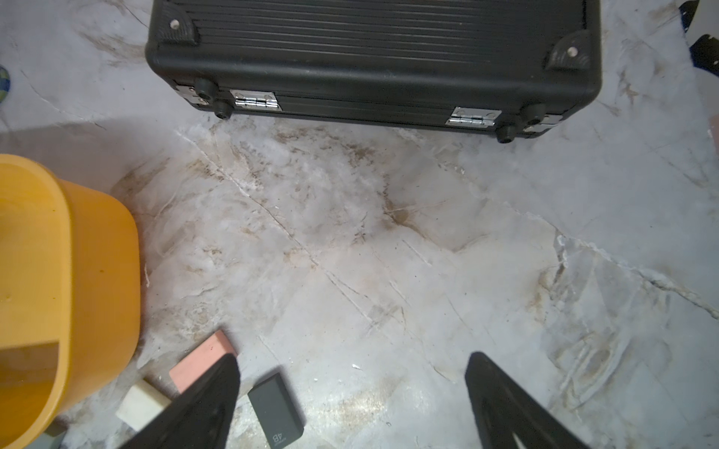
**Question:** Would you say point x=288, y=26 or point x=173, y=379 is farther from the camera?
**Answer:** point x=173, y=379

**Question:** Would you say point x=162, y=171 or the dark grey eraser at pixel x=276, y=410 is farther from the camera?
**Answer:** point x=162, y=171

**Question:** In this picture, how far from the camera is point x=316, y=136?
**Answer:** roughly 8.6 inches

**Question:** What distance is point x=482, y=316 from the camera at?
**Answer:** roughly 8.0 inches

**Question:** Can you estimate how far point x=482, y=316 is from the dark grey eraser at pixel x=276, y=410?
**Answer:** roughly 6.8 inches

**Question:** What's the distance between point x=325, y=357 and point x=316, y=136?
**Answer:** roughly 6.7 inches

